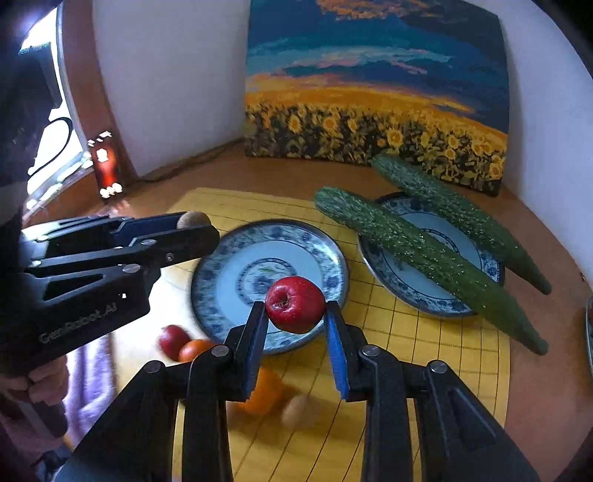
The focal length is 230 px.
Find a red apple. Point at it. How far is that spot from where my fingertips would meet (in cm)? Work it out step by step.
Where the fingertips would meet: pixel (299, 312), depth ~ 12.9 cm
Red apple: pixel (295, 303), depth ~ 10.6 cm
Ahead = object depth - fingertip depth = 10.6 - 12.9 = -2.3 cm
Right of the fingertips ~ -0.2 cm
Down from the fingertips ~ -1.1 cm
Straight-line distance = sqrt(ahead**2 + right**2 + down**2) = sqrt((-2.3)**2 + (-0.2)**2 + (-1.1)**2) = 2.6 cm
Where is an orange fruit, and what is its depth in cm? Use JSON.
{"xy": [192, 349], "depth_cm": 14.0}
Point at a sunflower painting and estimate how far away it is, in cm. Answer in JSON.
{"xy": [347, 81], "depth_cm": 29.5}
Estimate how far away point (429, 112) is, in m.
0.274
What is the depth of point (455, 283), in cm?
14.5
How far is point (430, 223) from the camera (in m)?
0.242
